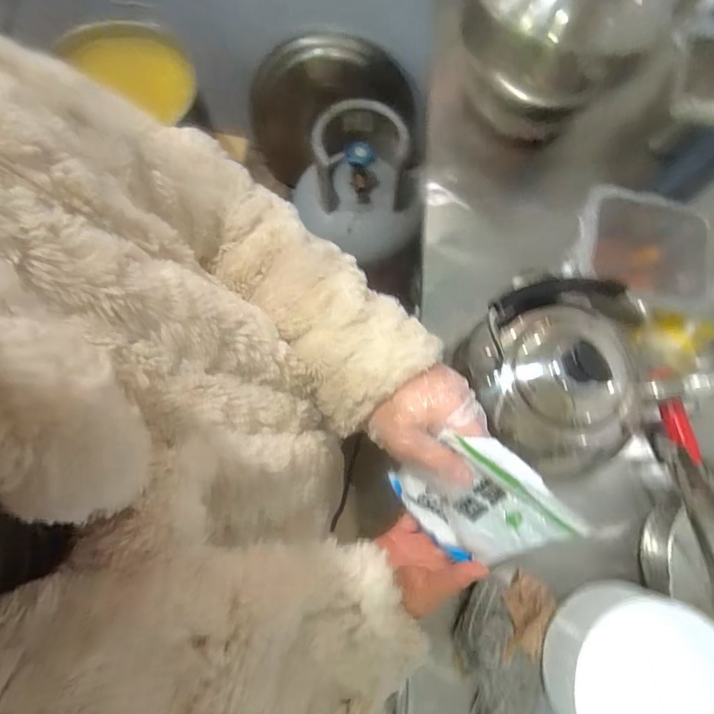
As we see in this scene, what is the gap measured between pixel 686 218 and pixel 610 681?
1.884ft

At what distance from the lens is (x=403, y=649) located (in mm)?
345

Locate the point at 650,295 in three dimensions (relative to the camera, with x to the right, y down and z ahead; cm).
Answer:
(40.4, -8.4, 60.2)

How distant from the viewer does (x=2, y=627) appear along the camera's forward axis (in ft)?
0.42

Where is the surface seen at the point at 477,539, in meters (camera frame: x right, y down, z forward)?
(0.098, 0.149, 0.356)

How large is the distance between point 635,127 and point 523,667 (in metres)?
0.79

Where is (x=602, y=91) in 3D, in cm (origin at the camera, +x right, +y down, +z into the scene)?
(37.6, -40.6, 66.9)

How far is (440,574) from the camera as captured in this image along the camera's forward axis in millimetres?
352

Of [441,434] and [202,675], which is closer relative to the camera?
[202,675]

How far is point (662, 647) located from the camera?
437 mm

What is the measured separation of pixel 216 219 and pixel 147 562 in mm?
248

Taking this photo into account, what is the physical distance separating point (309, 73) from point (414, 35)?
0.35m

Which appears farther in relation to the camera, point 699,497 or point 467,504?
point 699,497

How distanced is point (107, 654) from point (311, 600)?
7.3cm

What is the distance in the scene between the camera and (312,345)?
313 millimetres

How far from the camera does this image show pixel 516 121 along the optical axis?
702 mm

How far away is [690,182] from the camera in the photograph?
0.67m

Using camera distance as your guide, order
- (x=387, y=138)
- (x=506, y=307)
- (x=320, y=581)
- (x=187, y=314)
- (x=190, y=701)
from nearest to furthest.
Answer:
1. (x=190, y=701)
2. (x=320, y=581)
3. (x=187, y=314)
4. (x=506, y=307)
5. (x=387, y=138)

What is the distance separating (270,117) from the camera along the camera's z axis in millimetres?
1490

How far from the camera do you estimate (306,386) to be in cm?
32.1

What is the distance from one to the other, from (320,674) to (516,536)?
0.21m

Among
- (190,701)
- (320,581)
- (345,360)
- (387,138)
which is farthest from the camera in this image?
(387,138)

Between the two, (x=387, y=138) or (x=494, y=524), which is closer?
(x=494, y=524)
